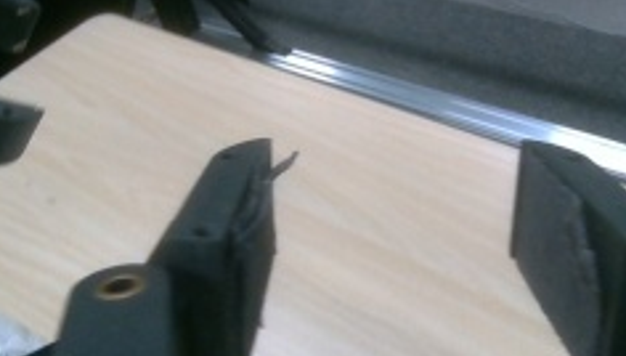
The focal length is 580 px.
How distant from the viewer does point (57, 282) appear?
1.334 feet

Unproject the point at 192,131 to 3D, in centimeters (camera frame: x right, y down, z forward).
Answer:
(-10.0, -3.9, 48.4)

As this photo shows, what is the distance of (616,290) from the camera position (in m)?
0.071

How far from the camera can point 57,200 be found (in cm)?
45.8

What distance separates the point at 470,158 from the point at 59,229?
30.7cm

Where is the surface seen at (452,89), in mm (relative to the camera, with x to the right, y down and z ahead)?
(337, -215, 1370)

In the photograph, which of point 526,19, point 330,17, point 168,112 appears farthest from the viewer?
point 330,17

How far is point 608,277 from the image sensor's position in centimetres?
7.2

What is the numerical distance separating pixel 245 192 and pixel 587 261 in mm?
48

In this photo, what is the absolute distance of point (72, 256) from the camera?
1.374 feet

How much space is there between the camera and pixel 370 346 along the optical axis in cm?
33.9

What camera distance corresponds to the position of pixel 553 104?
1.288m

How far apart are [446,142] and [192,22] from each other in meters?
1.339

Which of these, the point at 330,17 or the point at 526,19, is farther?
the point at 330,17

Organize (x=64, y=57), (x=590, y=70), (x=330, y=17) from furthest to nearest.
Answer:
(x=330, y=17), (x=590, y=70), (x=64, y=57)

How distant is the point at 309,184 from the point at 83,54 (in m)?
0.308

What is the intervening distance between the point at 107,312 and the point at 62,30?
1.493 meters

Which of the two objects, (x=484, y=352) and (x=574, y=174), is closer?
(x=574, y=174)

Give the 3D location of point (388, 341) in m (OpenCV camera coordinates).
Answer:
(0.044, 0.094, 0.338)

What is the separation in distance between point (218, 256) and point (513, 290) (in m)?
0.309

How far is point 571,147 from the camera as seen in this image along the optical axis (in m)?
1.172

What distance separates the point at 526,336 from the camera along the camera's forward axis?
326mm

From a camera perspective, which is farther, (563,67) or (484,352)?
(563,67)
